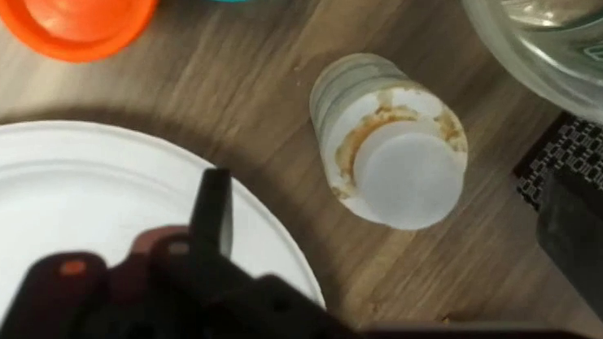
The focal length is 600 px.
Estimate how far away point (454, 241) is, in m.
0.262
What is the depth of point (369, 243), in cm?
26.2
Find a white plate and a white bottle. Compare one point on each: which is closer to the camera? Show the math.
White plate: pixel (33, 189), depth ≈ 24.8 cm
White bottle: pixel (391, 136), depth ≈ 15.4 cm
Depths: 15.4 < 24.8
Answer: white bottle
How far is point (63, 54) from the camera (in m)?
0.183
